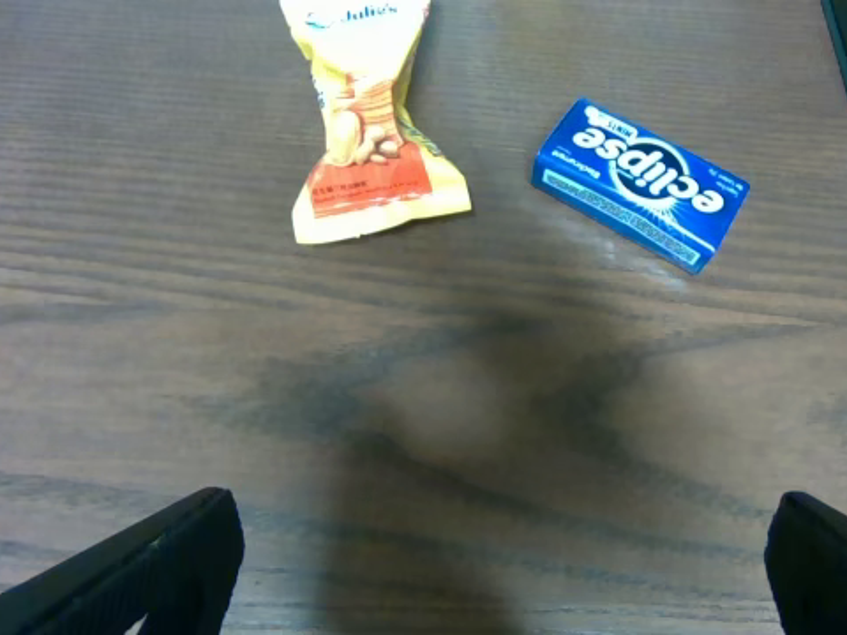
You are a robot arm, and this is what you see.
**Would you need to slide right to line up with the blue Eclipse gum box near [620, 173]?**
yes

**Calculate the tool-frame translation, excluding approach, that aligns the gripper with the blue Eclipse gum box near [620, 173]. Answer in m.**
0.045 metres to the right, 0.026 metres up

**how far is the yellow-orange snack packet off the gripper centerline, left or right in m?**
0.042 metres to the left

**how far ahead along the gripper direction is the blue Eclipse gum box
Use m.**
approximately 0.147 metres

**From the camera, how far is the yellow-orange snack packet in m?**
approximately 0.210 metres

